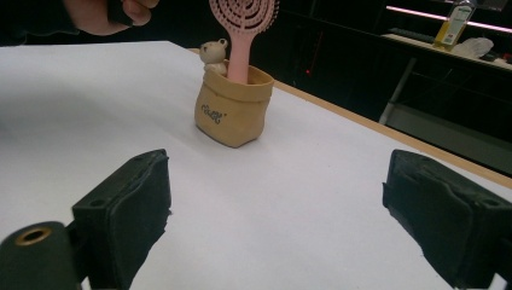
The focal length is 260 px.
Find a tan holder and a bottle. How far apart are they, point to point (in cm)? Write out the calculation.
Tan holder: pixel (232, 103), depth: about 27.2 cm
Bottle: pixel (459, 13), depth: about 100.9 cm
Difference across the image: about 93.6 cm
Depth difference = 100.9 - 27.2 = 73.7 cm
Total distance = sqrt(difference across the image^2 + depth difference^2) = sqrt(93.6^2 + 73.7^2) = 119.1 cm
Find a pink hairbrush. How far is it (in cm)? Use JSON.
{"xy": [245, 16], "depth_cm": 25.9}
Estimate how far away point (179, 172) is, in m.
0.25
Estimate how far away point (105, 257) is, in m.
0.06
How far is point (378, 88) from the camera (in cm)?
162.1
